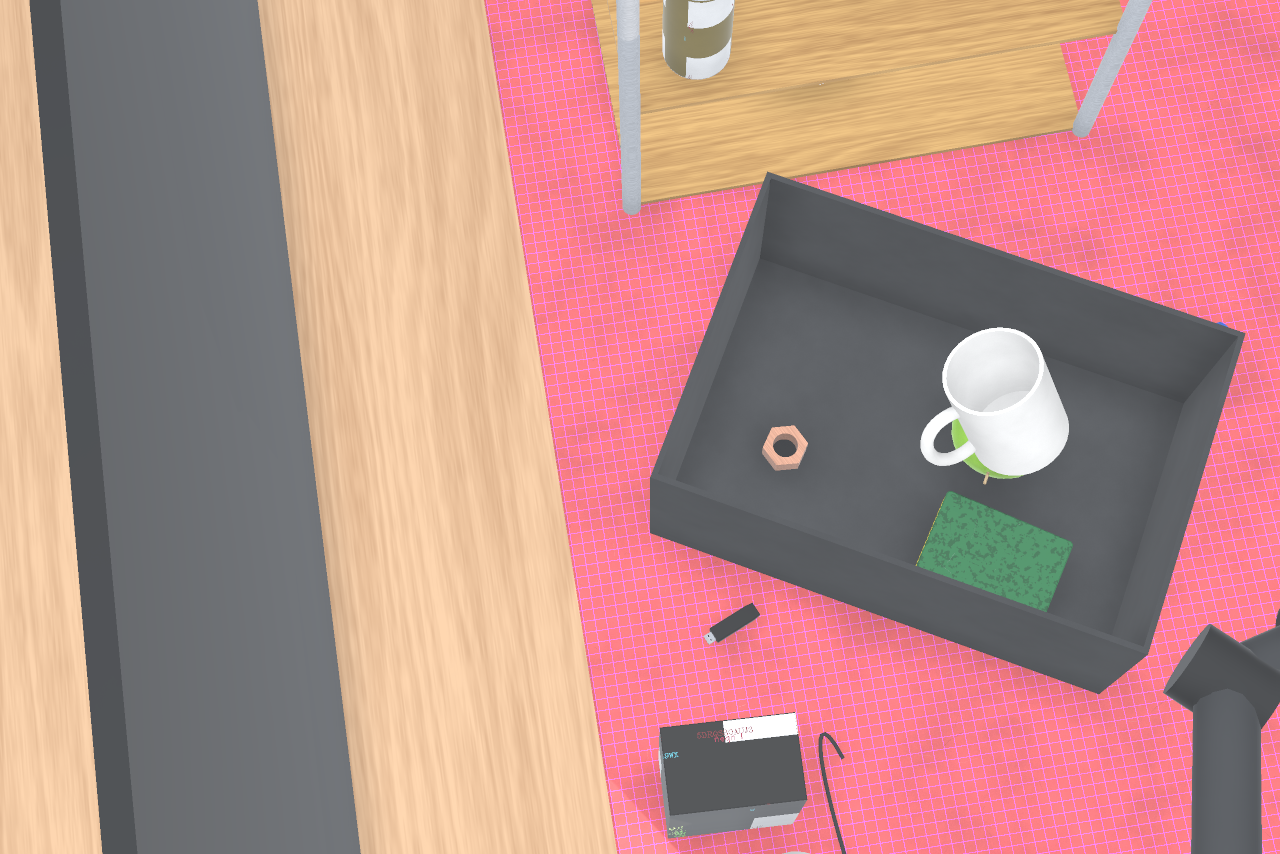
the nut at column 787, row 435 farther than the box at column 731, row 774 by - 0.22 m.
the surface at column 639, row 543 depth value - 1.69 m.
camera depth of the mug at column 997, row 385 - 1.63 m.
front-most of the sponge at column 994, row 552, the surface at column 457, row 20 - The sponge at column 994, row 552.
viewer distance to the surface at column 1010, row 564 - 1.66 m.
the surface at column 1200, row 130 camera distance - 1.80 m.
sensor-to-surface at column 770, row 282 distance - 1.76 m.
